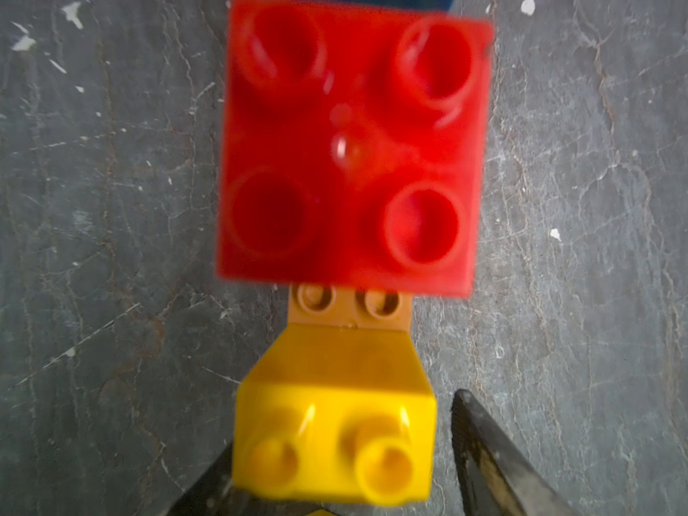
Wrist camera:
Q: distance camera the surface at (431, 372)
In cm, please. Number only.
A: 12.9
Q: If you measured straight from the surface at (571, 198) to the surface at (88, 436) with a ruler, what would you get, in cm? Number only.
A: 23.5
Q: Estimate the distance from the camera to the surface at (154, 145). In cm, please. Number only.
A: 13.3
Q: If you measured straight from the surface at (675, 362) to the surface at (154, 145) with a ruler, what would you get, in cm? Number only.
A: 25.2
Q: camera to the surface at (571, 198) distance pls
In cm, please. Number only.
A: 12.3
